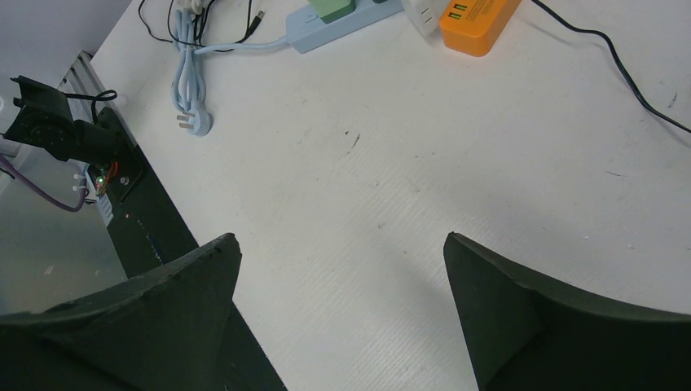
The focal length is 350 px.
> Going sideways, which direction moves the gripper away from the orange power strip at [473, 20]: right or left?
left
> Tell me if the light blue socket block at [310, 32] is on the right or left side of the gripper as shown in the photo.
left
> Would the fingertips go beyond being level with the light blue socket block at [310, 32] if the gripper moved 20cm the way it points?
No.
